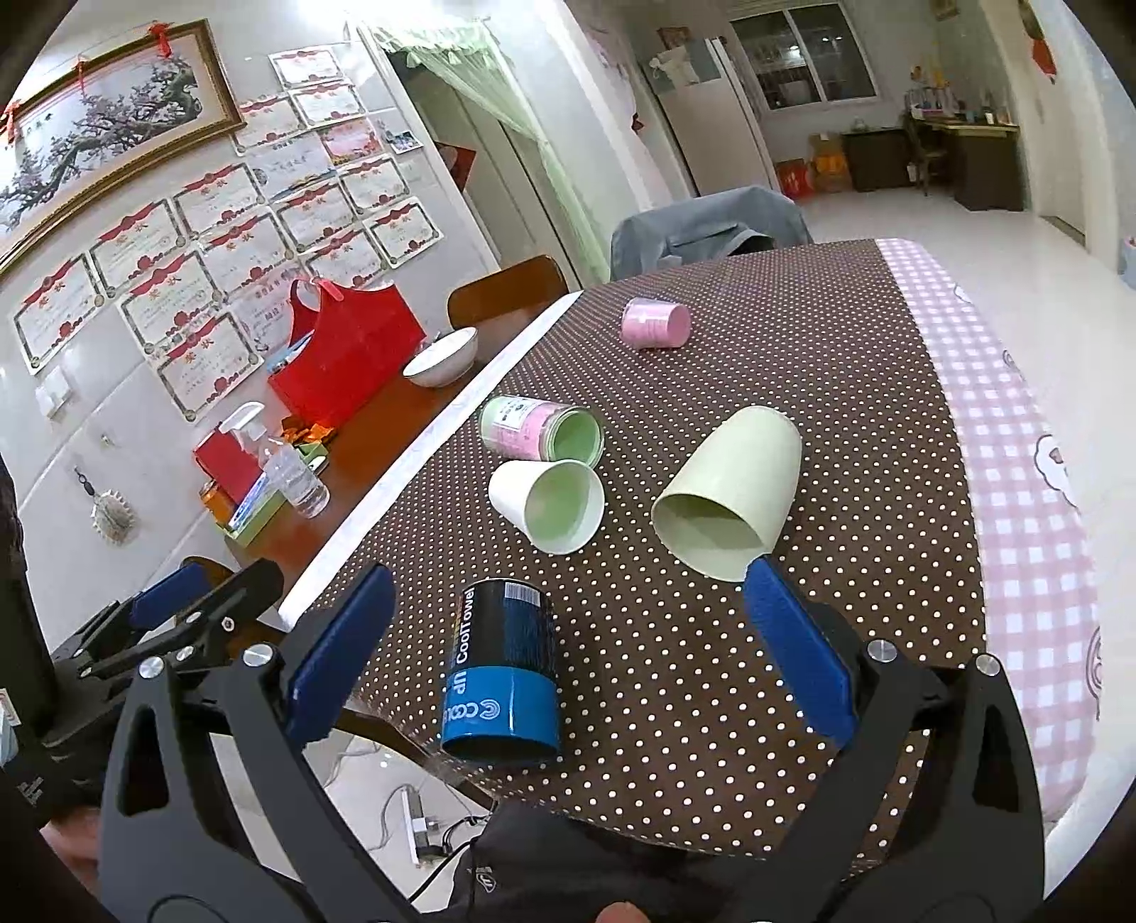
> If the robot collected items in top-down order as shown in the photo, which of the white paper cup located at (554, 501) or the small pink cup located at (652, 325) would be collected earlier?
the small pink cup
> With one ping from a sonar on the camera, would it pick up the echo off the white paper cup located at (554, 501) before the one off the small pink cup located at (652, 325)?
yes
